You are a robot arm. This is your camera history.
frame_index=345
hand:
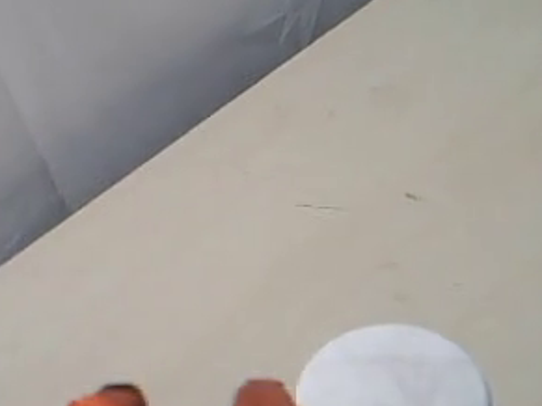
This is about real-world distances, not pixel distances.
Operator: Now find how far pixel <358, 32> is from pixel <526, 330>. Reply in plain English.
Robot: The vector from pixel <526, 330> to pixel <358, 32> has a length of 337 mm.
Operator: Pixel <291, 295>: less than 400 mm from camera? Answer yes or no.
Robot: no
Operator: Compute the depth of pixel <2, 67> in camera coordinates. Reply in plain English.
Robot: The picture puts pixel <2, 67> at a depth of 620 mm.
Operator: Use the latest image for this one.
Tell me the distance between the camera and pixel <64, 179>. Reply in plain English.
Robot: As far as I can tell, pixel <64, 179> is 694 mm from the camera.
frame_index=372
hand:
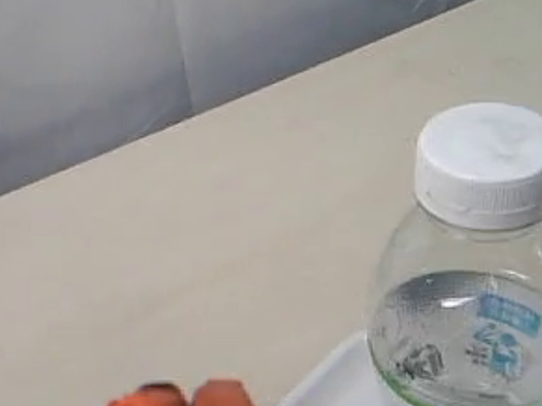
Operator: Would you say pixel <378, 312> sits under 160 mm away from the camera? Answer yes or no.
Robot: no
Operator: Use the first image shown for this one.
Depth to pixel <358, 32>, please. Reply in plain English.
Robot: The estimated depth of pixel <358, 32> from the camera is 753 mm.
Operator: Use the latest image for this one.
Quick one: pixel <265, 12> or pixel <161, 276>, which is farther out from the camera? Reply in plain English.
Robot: Out of pixel <161, 276> and pixel <265, 12>, the one further from the camera is pixel <265, 12>.
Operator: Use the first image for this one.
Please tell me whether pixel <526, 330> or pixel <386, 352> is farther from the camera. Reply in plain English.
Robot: Between pixel <526, 330> and pixel <386, 352>, the one lying at greater depth is pixel <526, 330>.
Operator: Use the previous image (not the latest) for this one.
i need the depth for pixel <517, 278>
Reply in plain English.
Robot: The depth of pixel <517, 278> is 519 mm.
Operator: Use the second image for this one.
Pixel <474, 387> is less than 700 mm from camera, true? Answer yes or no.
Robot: yes
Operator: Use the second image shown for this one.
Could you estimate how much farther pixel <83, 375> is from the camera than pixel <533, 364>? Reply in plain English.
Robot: Behind pixel <533, 364>, at a greater camera distance, sits pixel <83, 375>, by 218 mm.
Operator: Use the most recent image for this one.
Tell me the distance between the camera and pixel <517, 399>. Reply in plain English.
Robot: The distance between the lens and pixel <517, 399> is 298 mm.
